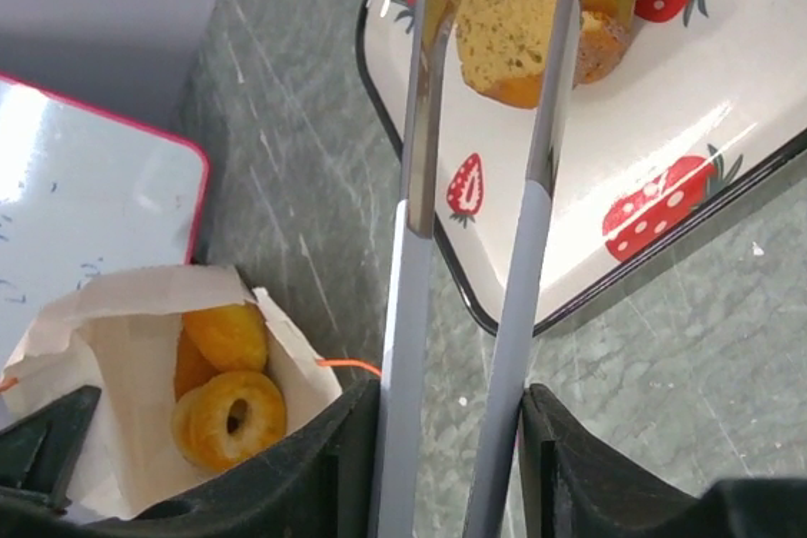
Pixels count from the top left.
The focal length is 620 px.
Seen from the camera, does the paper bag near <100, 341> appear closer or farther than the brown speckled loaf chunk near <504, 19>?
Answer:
farther
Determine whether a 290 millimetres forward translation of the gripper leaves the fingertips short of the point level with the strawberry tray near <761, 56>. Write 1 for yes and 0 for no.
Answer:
0
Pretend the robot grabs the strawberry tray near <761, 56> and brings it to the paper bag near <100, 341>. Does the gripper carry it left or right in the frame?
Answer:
left
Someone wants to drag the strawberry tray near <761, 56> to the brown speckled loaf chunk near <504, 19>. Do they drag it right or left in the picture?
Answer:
left
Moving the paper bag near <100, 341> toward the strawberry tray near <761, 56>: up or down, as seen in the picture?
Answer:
up
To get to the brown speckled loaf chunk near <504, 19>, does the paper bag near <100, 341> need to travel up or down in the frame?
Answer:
up
